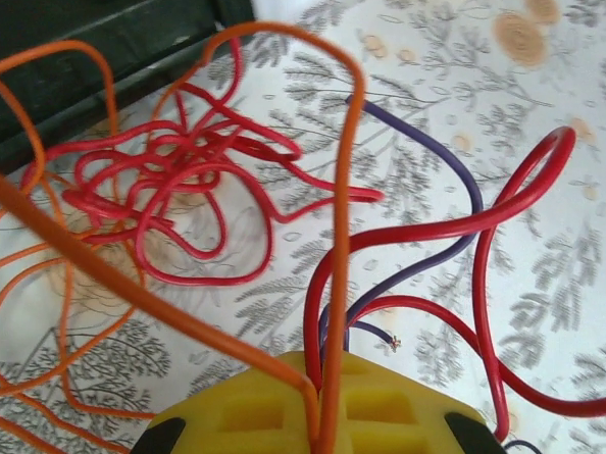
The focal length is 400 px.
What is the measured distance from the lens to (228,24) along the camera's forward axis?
0.460 ft

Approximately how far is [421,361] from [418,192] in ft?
0.253

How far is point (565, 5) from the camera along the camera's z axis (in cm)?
26.7

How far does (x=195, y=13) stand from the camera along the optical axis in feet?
0.436

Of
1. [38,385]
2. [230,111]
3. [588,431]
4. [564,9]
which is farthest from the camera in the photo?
[564,9]

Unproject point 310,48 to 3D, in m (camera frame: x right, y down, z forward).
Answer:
(0.004, -0.087, 0.192)

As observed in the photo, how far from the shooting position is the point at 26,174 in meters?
0.129

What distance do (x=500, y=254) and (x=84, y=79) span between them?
19.0 cm

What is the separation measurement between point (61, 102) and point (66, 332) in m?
0.074

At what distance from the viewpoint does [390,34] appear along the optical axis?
0.210 m

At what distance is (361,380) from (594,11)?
0.332 metres

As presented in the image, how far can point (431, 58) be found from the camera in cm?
21.5

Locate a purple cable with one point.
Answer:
(456, 169)

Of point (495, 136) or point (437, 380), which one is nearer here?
point (437, 380)

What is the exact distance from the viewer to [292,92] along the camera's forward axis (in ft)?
0.598

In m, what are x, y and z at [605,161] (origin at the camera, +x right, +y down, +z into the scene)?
(0.185, -0.040, 0.238)

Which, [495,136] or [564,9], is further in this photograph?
[564,9]

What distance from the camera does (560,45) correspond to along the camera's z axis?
253mm

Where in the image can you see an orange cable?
(344, 185)
